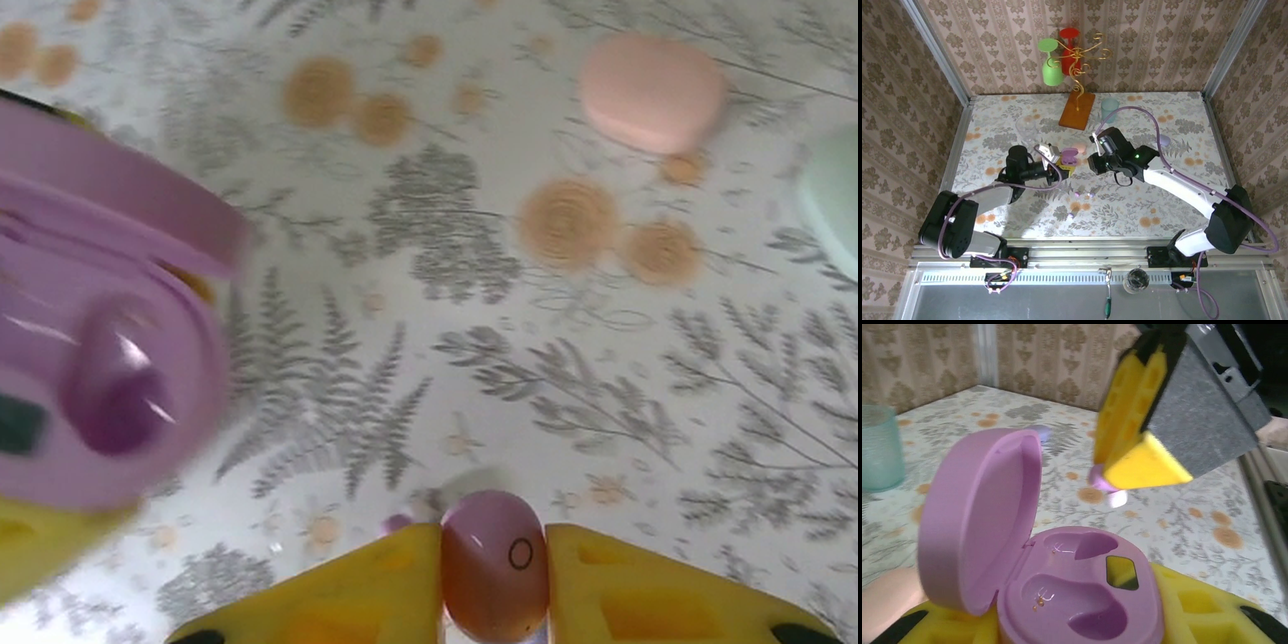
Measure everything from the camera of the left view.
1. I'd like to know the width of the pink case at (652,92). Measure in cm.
5.9 centimetres
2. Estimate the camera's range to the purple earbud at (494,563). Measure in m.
0.086 metres
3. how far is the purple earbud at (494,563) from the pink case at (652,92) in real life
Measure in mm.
217 millimetres
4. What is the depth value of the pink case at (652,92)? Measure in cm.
25.5 centimetres
